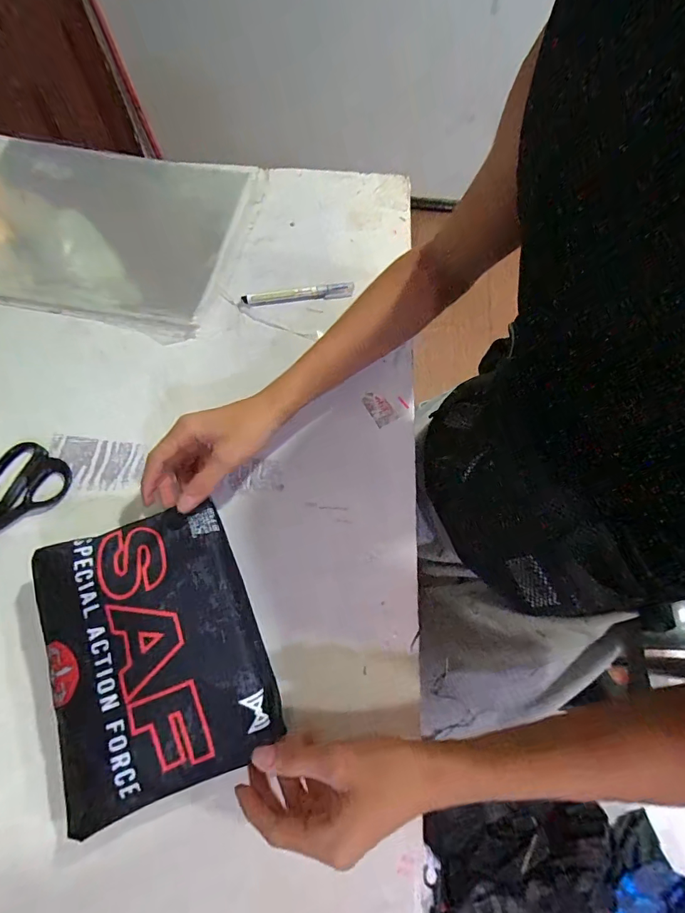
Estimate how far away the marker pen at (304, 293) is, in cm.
51.7
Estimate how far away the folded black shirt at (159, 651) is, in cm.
33.3
